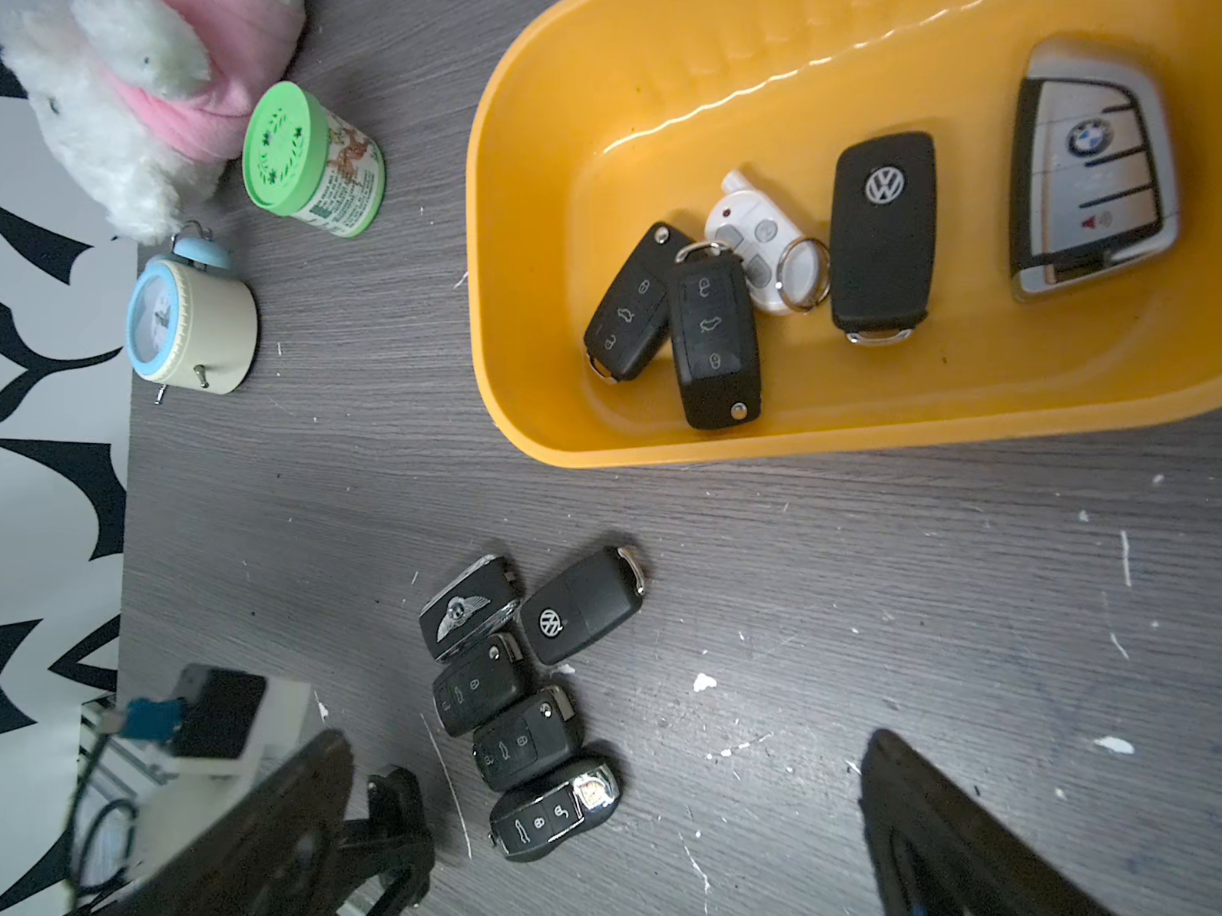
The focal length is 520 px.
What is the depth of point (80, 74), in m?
0.33
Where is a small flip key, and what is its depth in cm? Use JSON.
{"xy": [712, 315], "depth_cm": 20.3}
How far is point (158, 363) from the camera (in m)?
0.36
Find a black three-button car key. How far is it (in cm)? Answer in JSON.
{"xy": [481, 683], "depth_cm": 27.4}
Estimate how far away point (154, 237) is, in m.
0.37
